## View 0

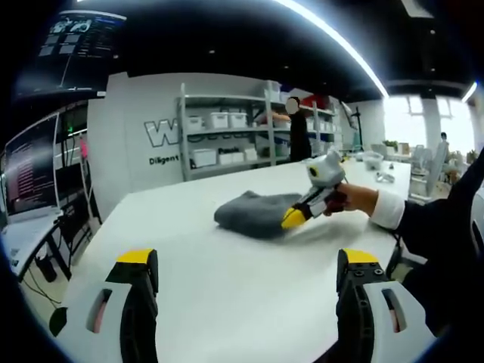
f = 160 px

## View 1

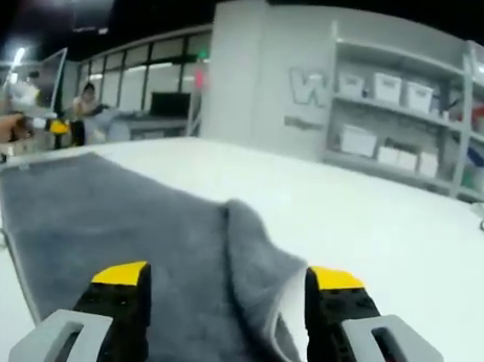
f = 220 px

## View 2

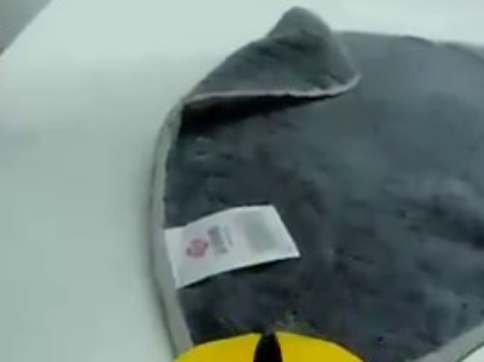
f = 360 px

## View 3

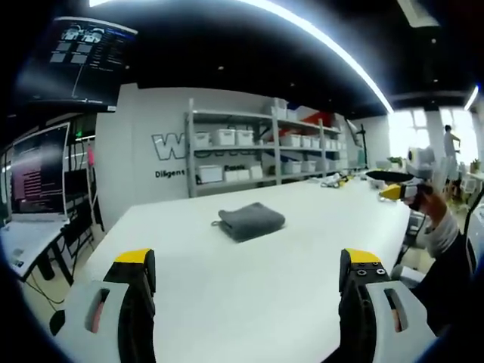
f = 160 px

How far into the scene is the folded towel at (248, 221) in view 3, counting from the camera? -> 18.4in.
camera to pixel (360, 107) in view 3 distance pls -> 152.7in.
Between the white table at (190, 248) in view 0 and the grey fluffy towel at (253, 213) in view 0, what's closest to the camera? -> The white table.
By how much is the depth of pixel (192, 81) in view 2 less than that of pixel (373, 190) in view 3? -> 24.9in.
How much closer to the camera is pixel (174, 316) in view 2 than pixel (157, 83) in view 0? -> 80.1in.
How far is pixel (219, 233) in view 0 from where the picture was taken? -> 15.0in.
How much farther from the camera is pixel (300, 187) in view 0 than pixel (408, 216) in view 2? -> 22.1in.
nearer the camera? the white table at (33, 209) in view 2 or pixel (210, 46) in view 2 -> The white table at (33, 209) in view 2.
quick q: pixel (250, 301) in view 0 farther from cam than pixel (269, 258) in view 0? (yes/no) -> No.
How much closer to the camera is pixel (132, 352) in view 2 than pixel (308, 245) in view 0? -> 7.0in.
